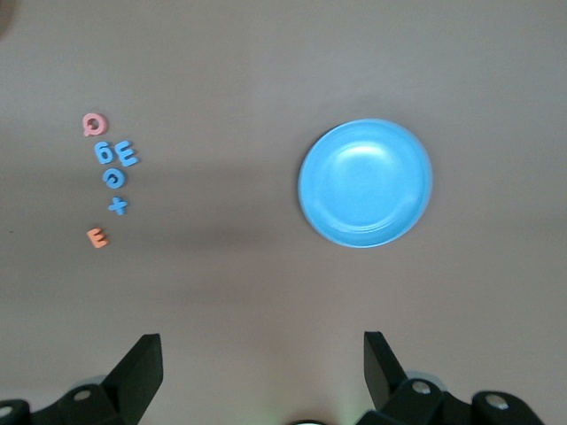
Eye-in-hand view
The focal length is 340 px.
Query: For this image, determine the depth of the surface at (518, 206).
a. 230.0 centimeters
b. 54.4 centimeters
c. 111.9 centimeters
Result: b
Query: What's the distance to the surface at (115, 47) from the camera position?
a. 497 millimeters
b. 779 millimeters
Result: a
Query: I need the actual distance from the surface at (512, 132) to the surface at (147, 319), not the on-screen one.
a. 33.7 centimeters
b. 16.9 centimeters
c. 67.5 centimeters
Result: c
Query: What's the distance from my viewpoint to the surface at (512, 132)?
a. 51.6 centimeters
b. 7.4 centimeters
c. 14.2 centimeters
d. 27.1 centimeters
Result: a
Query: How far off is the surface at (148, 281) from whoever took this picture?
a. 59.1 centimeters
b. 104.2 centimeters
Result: a
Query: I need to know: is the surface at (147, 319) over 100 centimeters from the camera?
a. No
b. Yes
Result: a
